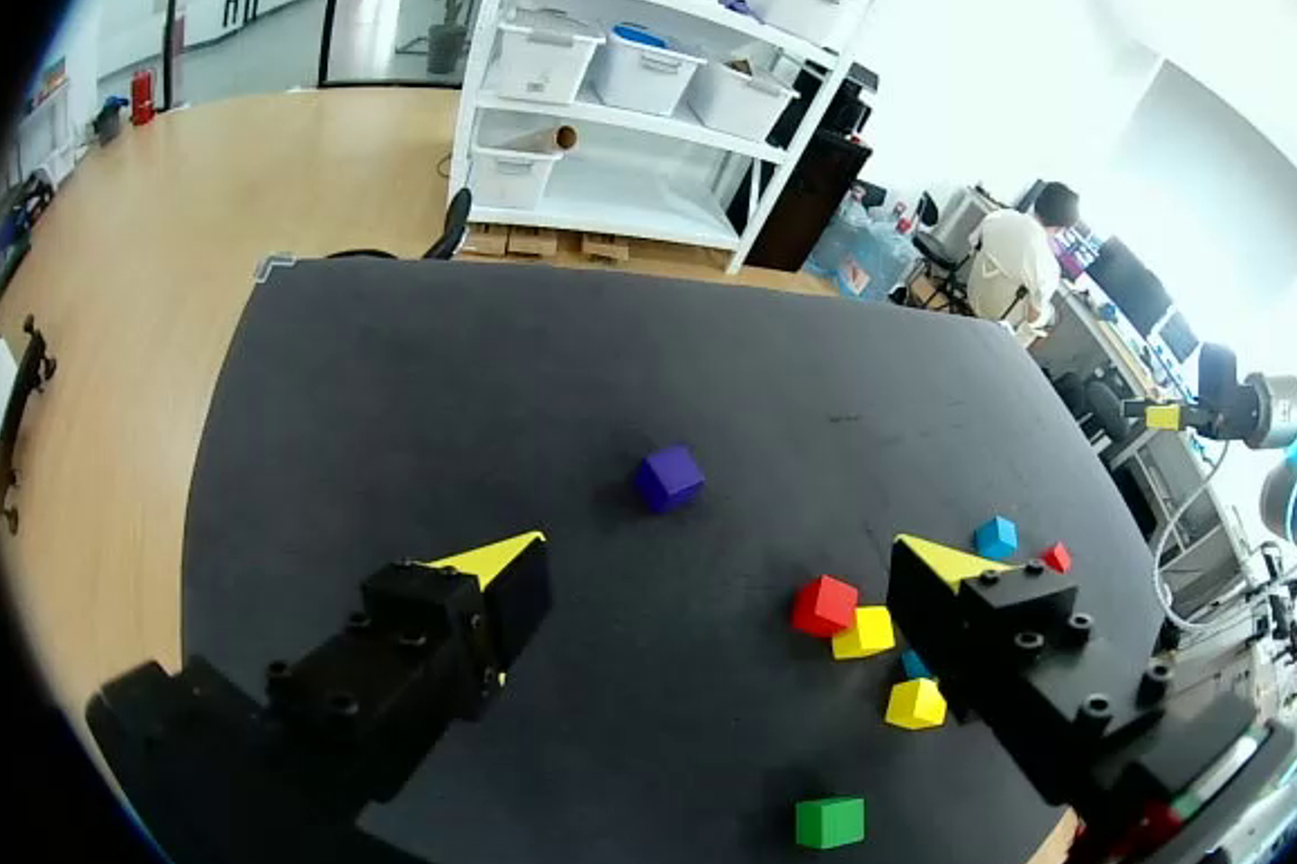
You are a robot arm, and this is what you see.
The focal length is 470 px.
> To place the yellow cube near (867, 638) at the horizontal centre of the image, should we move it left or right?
Left.
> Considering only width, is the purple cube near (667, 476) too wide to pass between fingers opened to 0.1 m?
No.
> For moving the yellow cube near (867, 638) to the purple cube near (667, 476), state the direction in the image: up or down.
Up.
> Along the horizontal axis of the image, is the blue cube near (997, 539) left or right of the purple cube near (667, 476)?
Right.
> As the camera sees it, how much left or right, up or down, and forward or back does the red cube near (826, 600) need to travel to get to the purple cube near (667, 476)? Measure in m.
Left 0.100 m, up 0.080 m and forward 0.018 m.
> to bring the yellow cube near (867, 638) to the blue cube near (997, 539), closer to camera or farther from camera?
Farther.
